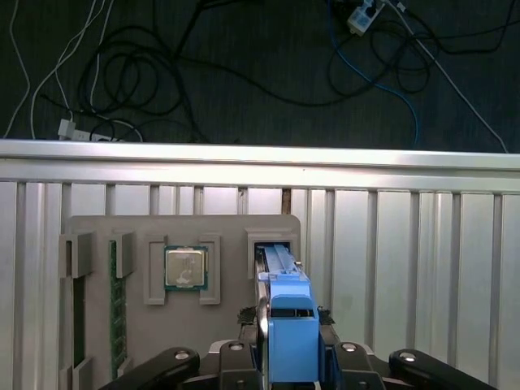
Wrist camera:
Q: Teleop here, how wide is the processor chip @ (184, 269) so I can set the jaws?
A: 3.5 centimeters
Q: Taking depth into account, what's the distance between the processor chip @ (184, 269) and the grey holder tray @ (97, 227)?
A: 8.6 centimeters
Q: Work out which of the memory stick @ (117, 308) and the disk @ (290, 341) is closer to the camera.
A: The disk
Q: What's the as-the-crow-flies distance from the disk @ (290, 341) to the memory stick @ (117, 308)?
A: 19.3 centimeters
